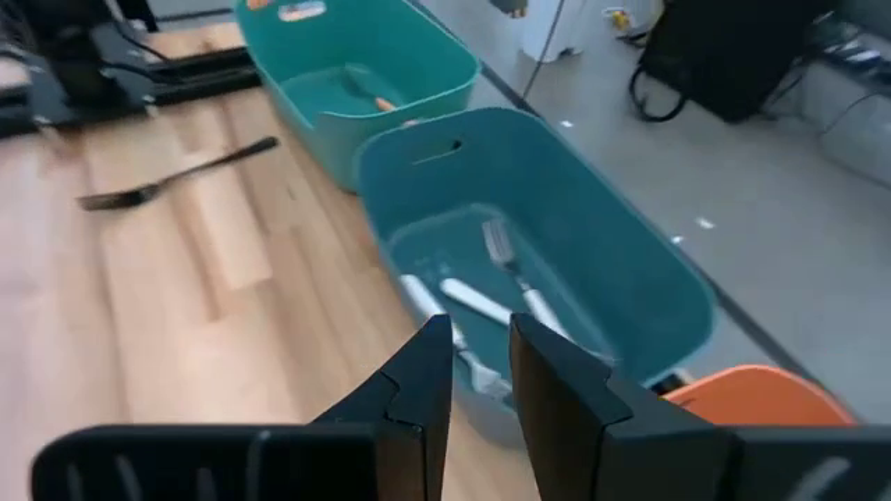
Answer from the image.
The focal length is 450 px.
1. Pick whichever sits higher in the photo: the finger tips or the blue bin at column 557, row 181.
the blue bin at column 557, row 181
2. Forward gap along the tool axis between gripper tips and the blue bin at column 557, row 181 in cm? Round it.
32
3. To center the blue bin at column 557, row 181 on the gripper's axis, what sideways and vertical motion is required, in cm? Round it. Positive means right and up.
[+10, -3]
